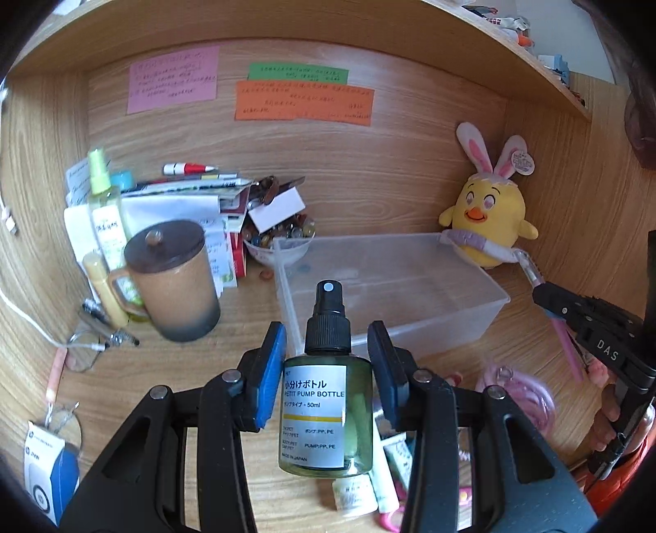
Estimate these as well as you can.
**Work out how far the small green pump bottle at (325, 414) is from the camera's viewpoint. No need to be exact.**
8 centimetres

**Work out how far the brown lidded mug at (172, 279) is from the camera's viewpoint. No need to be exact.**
19 centimetres

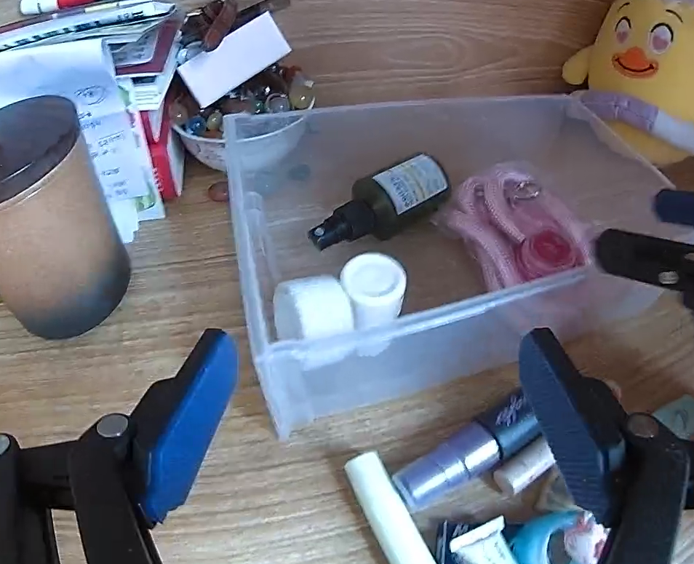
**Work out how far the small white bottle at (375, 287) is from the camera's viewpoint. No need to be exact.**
20 centimetres

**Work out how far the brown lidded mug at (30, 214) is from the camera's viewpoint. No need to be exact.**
16 centimetres

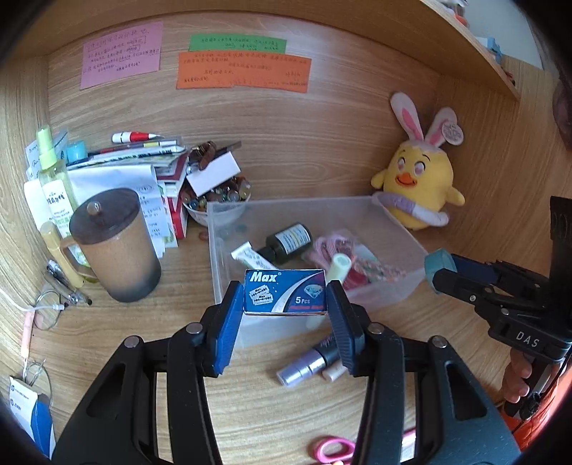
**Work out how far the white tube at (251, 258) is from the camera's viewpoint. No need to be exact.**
21 centimetres

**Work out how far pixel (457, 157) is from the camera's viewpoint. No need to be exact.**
34 centimetres

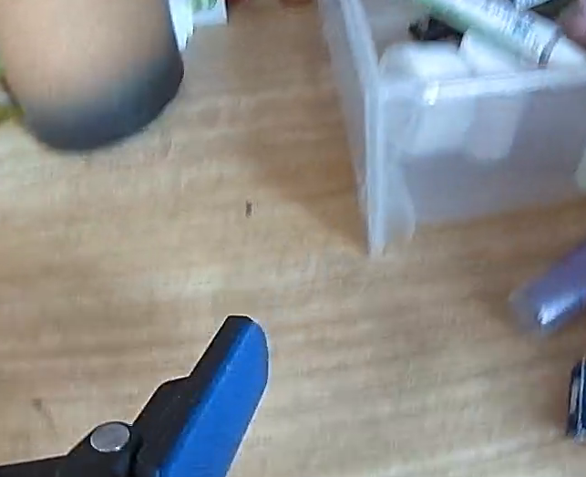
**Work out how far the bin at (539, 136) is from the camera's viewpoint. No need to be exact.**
17 centimetres

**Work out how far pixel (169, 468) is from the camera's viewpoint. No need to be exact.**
8 centimetres

